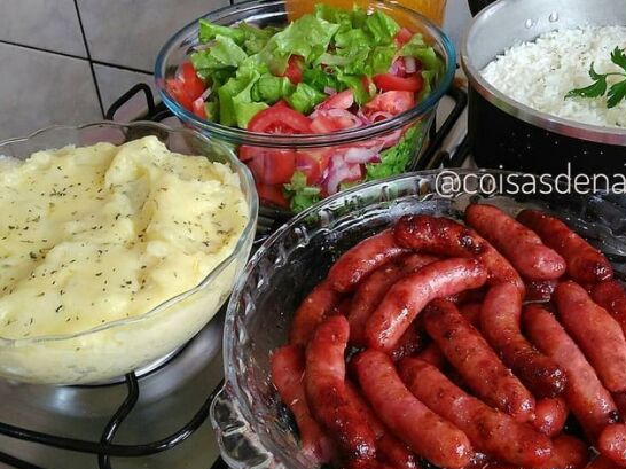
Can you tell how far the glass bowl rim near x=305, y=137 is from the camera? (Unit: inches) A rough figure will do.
34in, roughly.
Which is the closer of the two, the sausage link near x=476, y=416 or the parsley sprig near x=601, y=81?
It looks like the sausage link is nearer.
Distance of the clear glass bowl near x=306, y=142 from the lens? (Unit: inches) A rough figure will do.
It's about 34in away.
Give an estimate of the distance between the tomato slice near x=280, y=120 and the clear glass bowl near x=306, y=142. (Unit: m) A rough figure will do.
Around 0.04m, point to point.
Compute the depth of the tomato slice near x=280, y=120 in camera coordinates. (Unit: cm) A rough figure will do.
I'd estimate 90cm.
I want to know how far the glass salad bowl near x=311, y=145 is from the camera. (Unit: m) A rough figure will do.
It's 0.88m away.
